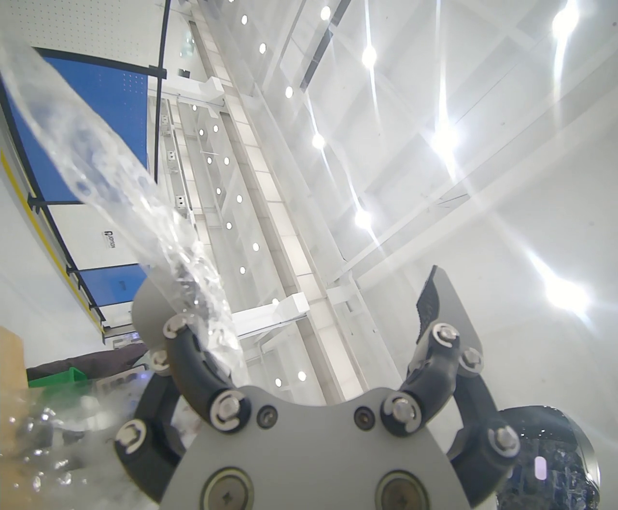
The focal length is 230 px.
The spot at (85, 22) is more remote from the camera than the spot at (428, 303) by 1.13m.
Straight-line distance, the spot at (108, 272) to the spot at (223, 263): 3.59m.
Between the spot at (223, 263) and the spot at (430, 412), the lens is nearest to the spot at (430, 412).
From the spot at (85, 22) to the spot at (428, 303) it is 2.39m.
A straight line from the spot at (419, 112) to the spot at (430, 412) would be 4.46m long.
